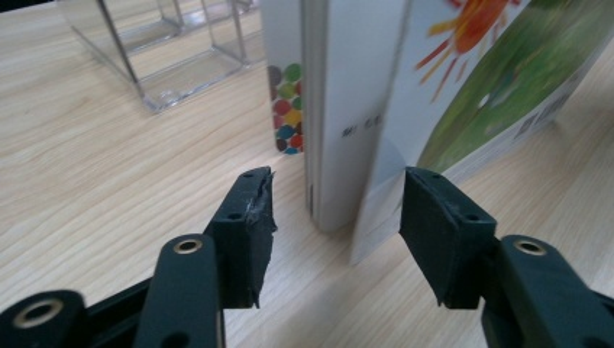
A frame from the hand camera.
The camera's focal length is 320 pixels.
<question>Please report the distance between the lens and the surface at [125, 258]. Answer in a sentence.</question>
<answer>It's roughly 5.6 in from the lens.</answer>
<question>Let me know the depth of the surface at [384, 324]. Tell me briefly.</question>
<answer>Close to 4.8 in.</answer>
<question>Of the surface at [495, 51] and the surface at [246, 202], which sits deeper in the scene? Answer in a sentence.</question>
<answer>I'd go with the surface at [495, 51].</answer>
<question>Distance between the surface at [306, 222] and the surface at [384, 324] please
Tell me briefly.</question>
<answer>Close to 2.2 in.</answer>
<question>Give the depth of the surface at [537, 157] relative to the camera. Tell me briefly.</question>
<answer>7.2 in.</answer>
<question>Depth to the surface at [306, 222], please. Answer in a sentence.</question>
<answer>The camera is 6.1 in from the surface at [306, 222].</answer>
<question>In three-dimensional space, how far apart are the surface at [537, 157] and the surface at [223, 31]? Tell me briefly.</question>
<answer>About 9.1 in apart.</answer>
